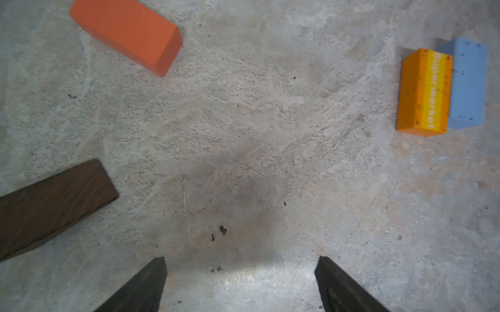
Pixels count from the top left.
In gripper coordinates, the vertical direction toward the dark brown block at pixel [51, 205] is up.
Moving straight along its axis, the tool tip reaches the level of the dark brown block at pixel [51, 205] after 2.4 centimeters.
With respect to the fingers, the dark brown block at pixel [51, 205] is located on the left.
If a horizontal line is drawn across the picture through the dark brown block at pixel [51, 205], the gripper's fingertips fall below it.
